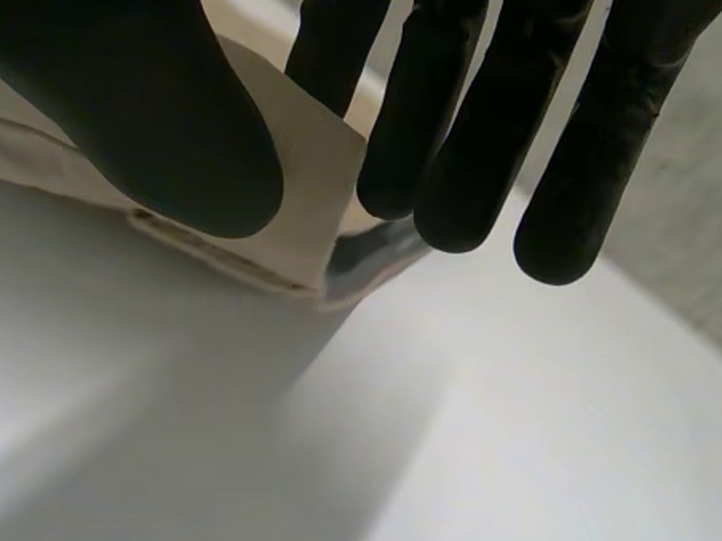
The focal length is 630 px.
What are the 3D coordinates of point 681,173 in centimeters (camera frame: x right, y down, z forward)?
(30.7, -9.3, 59.7)

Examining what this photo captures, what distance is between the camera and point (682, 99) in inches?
22.72

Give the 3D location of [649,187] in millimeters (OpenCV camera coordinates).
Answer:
(282, -81, 612)

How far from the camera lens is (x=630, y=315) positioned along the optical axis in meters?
0.554

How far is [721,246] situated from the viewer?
0.604 meters

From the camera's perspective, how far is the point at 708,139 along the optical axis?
1.902ft

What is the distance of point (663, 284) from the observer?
0.636 m

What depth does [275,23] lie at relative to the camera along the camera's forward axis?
0.636m

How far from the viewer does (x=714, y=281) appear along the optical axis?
2.021ft

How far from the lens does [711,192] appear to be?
1.943 ft

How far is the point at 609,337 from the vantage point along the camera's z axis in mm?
487
